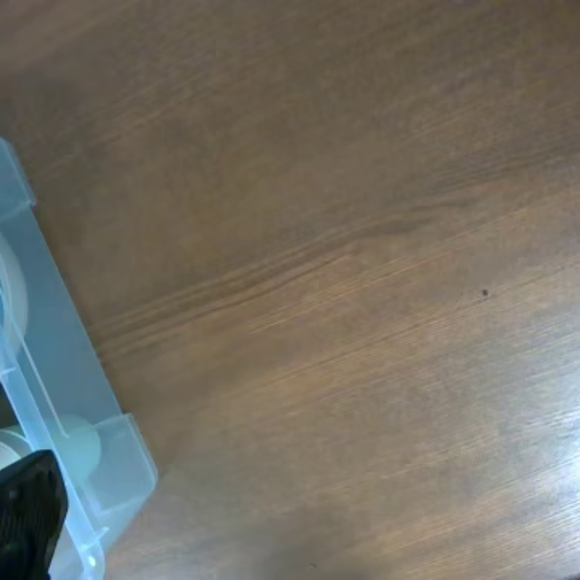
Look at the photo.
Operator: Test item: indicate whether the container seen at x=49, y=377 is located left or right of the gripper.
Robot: left
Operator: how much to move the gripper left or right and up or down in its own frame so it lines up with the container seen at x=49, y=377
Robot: 195 mm to the left, 146 mm down
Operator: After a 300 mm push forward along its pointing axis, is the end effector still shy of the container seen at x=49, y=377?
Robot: no
